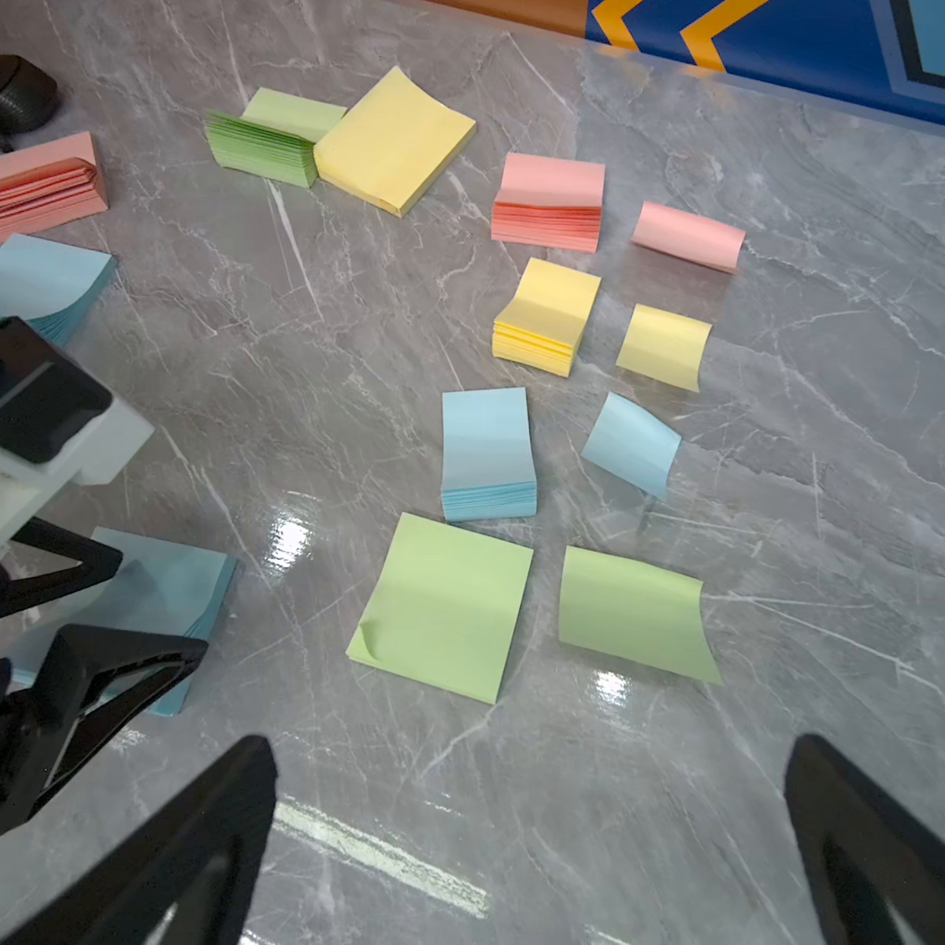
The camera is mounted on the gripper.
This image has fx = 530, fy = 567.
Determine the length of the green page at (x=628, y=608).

79 millimeters

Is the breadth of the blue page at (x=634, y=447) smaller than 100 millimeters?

yes

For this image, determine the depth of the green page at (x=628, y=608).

288 millimeters

